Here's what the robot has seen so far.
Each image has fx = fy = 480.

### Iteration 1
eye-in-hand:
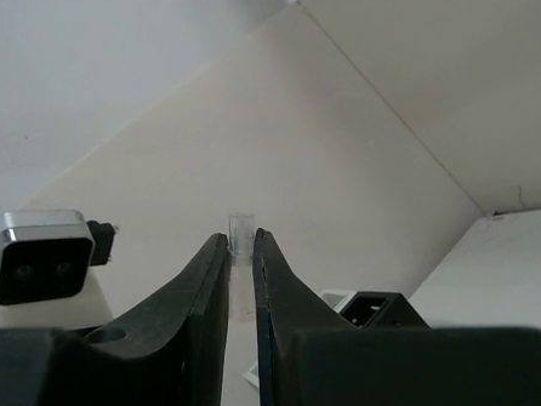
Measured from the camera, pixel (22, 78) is 77.7 cm away.
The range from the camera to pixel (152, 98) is 83.3 cm.
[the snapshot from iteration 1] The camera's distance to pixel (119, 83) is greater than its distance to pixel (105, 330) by 74.6 cm.

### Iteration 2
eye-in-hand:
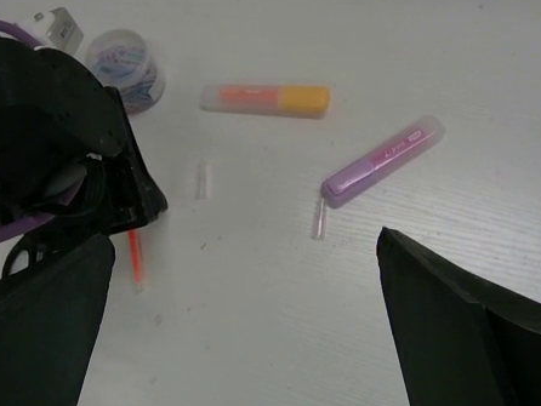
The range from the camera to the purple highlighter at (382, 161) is 40.3 cm.
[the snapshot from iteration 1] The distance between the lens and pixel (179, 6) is 87.1 cm.
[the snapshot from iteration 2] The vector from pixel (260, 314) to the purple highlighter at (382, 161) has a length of 16.1 cm.
